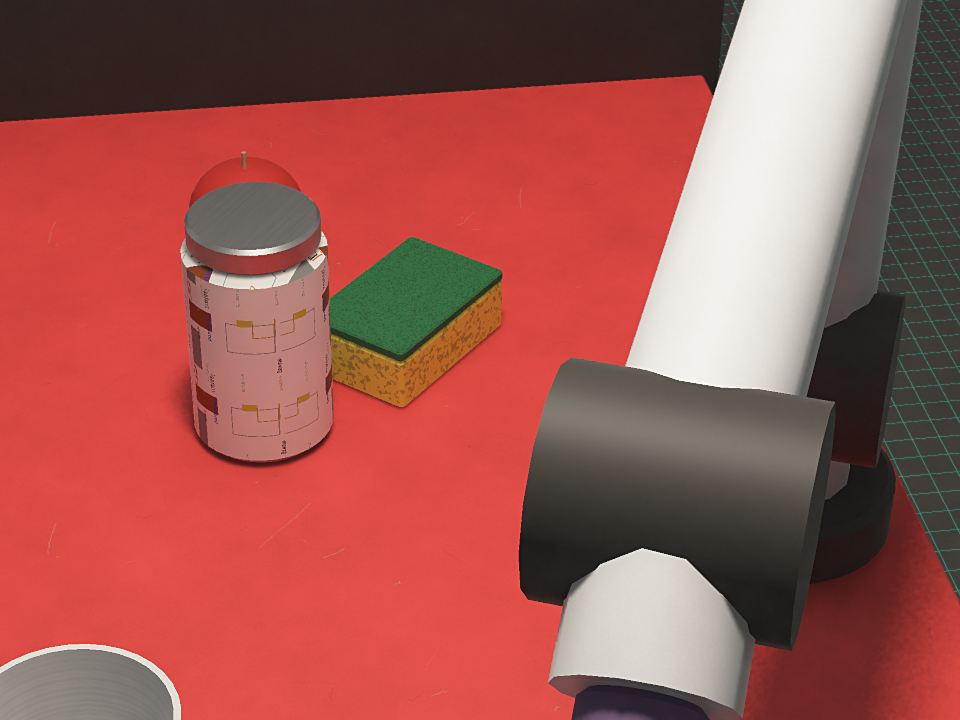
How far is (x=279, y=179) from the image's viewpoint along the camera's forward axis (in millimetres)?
1308

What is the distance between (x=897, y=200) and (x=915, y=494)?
2.043 feet

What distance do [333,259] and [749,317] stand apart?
23.31 inches

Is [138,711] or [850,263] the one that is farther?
[850,263]

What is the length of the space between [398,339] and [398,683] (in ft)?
0.753

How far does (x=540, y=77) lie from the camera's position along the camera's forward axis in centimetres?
151.9

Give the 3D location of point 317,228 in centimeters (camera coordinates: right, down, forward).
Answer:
(-8.2, -6.6, 112.7)

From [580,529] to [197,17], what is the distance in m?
0.799

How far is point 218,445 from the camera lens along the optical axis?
3.872 ft

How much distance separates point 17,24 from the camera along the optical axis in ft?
4.715

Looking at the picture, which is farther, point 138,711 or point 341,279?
point 341,279

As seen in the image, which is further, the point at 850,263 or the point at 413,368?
the point at 413,368

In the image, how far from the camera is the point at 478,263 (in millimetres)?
1274

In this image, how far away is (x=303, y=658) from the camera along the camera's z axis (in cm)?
106.5

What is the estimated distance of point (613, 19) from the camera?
4.927ft

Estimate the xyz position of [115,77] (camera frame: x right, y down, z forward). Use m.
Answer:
(-0.240, -0.186, 1.470)

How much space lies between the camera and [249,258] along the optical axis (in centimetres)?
110.7
